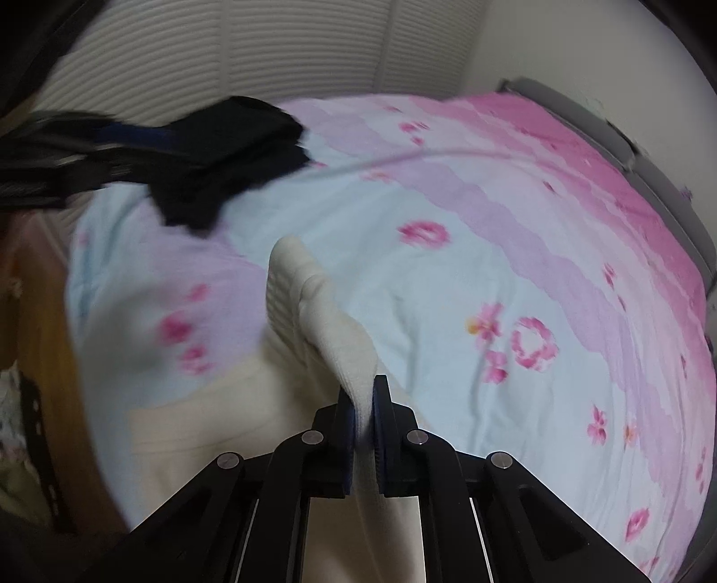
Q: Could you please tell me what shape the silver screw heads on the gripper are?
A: Round
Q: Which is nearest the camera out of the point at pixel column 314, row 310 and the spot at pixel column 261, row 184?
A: The point at pixel column 314, row 310.
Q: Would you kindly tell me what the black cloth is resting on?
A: The black cloth is resting on the bed.
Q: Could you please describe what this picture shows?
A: A black two-fingered gripper is pinching a cream garment above a bed with pink, lilac and pale blue flowered bedding, with a black cloth lying farther back.
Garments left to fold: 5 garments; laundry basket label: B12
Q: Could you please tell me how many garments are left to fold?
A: 5 garments
